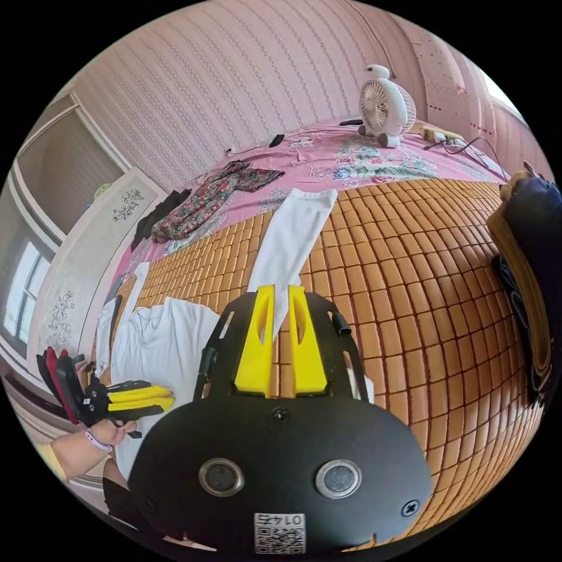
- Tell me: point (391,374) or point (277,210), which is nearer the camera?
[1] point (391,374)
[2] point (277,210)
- [1] point (391,374)
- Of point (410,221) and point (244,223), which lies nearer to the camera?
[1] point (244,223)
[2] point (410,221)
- [2] point (410,221)
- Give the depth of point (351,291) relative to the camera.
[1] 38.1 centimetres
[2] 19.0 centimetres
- [2] 19.0 centimetres
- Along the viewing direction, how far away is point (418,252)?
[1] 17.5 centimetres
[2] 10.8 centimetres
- [1] 17.5 centimetres
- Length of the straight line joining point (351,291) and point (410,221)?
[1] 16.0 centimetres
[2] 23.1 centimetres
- [1] 16.0 centimetres
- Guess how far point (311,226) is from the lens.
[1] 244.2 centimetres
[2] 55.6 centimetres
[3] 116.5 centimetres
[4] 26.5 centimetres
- [4] 26.5 centimetres
